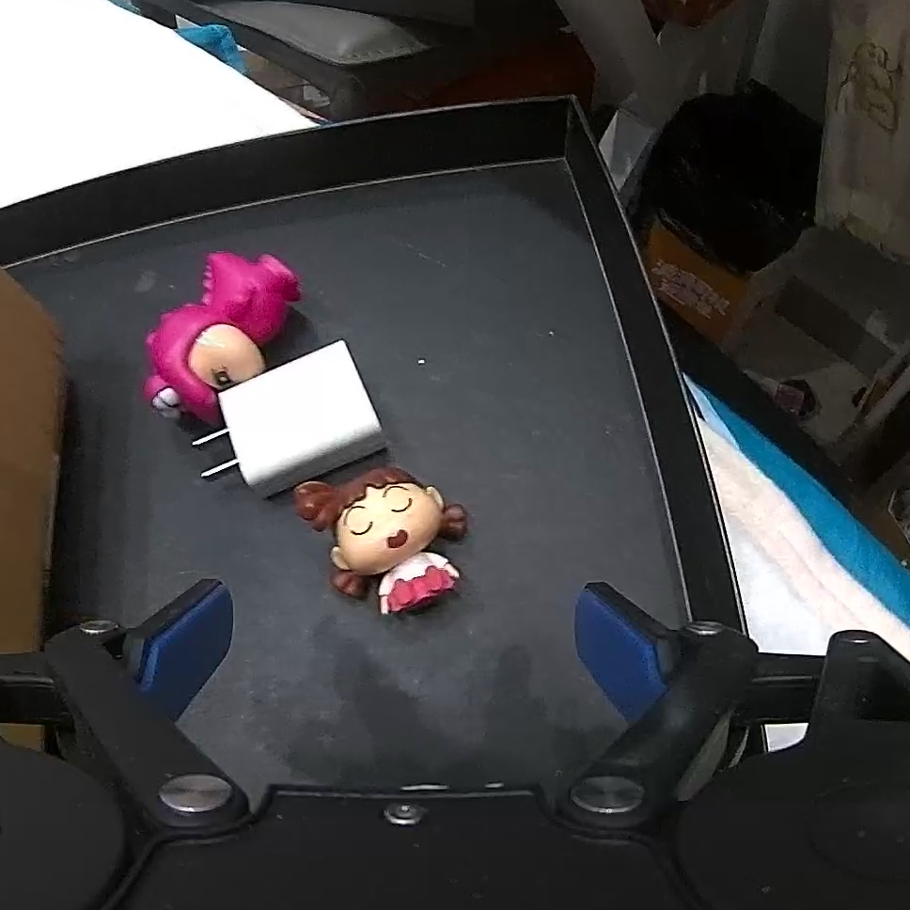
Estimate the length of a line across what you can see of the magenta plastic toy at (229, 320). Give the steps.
True span ≈ 6.6 cm
Edge pixels: (160, 412), (277, 258)
Span in the image = √((277 − 160)² + (412 − 258)²) = 193 px
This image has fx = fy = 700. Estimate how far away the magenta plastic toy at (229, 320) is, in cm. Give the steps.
Distance = focal length × true span ÷ span in the image = 700 × 6.6 ÷ 193 = 23.9 cm
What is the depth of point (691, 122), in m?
0.541
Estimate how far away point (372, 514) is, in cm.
19.4
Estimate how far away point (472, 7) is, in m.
0.352
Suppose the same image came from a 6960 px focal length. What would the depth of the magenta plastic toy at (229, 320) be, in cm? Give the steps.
Distance = focal length × true span ÷ span in the image = 6960 × 6.6 ÷ 193 = 238.0 cm
